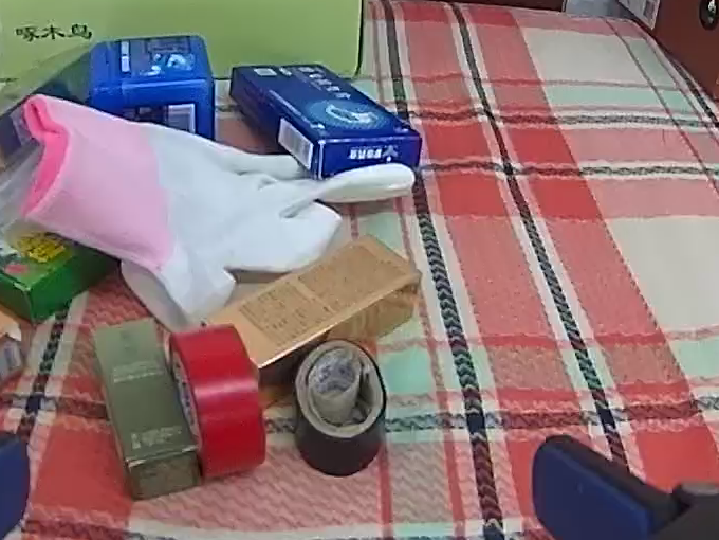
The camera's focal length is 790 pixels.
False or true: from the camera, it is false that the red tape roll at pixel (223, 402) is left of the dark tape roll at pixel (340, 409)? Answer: false
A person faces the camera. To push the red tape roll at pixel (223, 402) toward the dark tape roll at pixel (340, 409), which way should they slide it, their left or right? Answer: left
